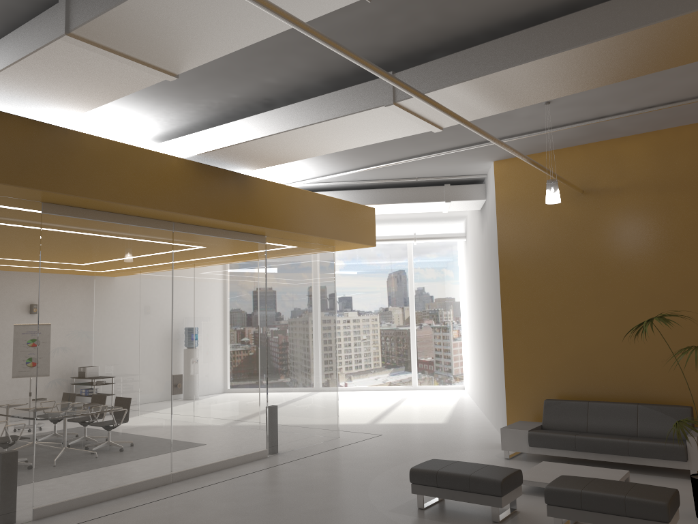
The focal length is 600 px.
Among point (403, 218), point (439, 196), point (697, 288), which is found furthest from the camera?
point (403, 218)

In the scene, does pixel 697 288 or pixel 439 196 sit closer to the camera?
pixel 697 288

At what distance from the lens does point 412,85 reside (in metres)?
5.73

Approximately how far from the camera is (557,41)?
4.93 m

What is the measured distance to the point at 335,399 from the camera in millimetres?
10274

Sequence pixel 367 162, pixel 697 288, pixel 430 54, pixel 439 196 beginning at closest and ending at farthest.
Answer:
pixel 430 54, pixel 697 288, pixel 367 162, pixel 439 196

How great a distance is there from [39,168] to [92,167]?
0.57m

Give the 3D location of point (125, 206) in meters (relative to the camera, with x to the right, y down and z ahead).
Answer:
(-2.52, -0.63, 6.81)

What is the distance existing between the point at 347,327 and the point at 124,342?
11141 mm

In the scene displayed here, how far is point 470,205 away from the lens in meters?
11.4

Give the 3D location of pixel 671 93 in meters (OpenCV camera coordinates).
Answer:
(3.78, -1.97, 7.10)

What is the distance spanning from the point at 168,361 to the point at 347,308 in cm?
1061

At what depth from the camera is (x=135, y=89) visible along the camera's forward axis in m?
5.60

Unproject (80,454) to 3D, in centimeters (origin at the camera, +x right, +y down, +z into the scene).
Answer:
(-293, 210, 659)

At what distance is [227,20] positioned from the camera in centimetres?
439

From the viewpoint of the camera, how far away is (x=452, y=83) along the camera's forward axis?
548 cm

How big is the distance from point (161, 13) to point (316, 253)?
619 cm

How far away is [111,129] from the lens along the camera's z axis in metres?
7.86

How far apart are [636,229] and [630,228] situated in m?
0.08

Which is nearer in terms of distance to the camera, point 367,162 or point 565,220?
point 565,220

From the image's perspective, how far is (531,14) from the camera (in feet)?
17.0

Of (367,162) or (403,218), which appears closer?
(367,162)

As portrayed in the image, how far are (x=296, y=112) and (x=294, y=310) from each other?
12.7 feet
